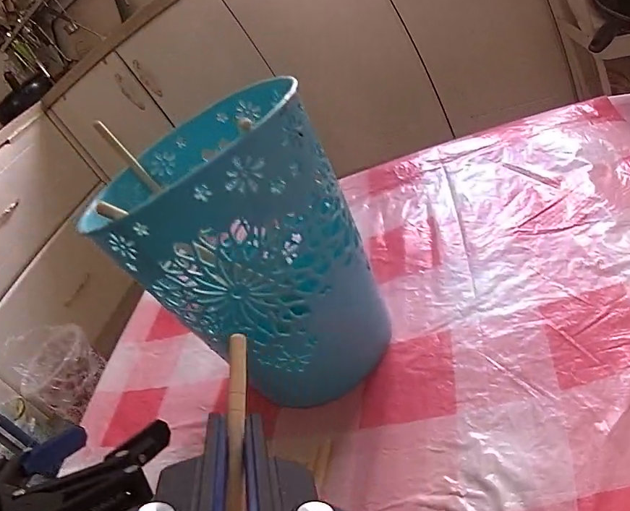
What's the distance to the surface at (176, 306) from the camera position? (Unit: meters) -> 0.211 m
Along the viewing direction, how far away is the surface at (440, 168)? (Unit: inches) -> 15.2 in
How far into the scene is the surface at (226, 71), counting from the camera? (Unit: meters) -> 1.142 m
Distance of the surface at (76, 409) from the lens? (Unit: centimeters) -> 88.2 cm
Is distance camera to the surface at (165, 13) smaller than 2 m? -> Yep
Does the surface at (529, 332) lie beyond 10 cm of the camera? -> Yep
